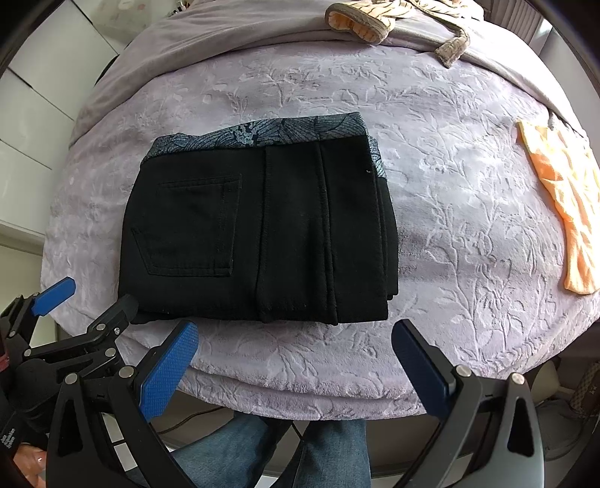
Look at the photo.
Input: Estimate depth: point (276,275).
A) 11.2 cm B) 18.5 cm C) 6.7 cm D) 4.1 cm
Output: B)
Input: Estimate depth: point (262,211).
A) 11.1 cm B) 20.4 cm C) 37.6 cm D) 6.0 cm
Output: B)
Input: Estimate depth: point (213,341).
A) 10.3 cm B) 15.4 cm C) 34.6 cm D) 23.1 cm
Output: D)
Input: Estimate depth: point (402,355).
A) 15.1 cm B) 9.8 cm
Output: B)
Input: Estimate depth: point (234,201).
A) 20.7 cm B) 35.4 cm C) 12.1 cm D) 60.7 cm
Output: A)
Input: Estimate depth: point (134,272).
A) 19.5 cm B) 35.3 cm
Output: A)
